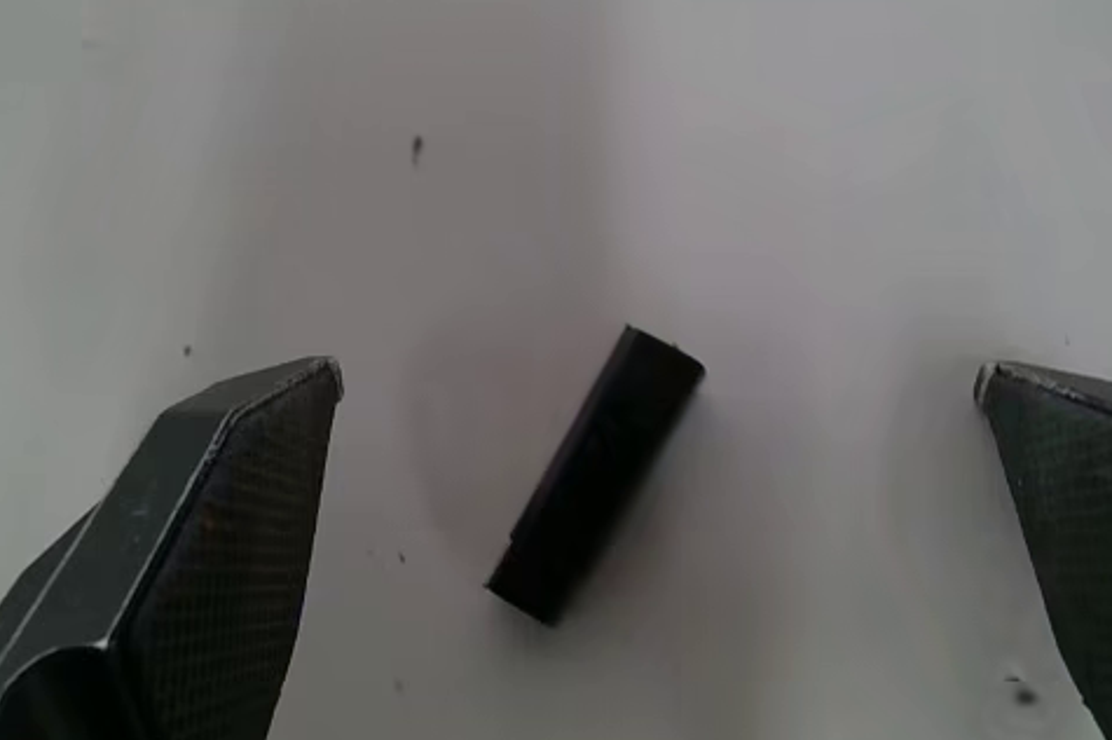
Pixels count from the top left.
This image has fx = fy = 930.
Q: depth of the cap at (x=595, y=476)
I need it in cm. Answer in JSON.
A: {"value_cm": 10.6}
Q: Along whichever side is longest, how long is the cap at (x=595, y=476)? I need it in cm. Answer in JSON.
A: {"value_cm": 3.5}
